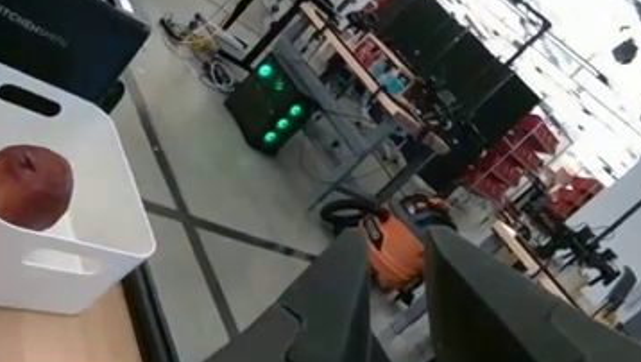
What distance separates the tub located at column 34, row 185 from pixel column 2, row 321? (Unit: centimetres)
9.8 centimetres
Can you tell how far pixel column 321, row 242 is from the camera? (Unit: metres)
3.109 metres
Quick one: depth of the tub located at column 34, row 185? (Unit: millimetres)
432 millimetres
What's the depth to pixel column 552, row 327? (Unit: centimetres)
6.6 centimetres
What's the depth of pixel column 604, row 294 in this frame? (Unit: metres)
2.937 metres
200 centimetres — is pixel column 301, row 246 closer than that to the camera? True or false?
false
